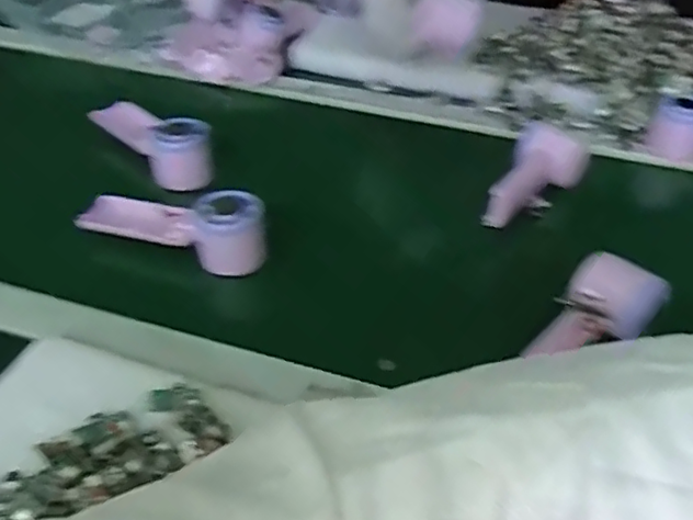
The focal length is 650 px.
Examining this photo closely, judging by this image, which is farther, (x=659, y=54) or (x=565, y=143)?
(x=659, y=54)

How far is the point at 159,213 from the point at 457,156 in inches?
14.53

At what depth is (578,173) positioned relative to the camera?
2.223 feet

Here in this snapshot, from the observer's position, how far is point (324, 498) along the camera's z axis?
18.8 centimetres

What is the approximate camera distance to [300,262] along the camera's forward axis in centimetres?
70.2

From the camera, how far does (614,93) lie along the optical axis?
74.0 centimetres

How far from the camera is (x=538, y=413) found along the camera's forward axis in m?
0.23

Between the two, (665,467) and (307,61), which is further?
(307,61)

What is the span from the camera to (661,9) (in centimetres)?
73.6

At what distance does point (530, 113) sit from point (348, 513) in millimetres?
638

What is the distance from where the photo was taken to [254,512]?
0.18 m

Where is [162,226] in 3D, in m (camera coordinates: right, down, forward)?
(-0.165, -0.030, 0.588)

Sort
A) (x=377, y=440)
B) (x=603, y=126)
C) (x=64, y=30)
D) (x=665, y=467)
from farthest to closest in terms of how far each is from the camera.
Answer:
(x=64, y=30) → (x=603, y=126) → (x=665, y=467) → (x=377, y=440)

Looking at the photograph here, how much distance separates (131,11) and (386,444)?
1015 millimetres

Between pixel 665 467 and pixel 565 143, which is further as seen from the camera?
pixel 565 143

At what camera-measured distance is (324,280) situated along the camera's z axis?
0.73 metres

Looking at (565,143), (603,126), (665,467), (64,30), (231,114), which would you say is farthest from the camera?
(64,30)

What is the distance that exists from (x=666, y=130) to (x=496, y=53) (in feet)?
0.69

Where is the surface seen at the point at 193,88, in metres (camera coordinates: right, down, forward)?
(-0.196, -0.220, 0.837)

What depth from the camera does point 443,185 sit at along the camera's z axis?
2.601 feet

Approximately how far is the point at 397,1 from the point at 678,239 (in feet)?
1.42

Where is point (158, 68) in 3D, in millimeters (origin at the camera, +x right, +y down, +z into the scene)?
(-239, -243, 832)

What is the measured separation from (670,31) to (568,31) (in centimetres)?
11.7
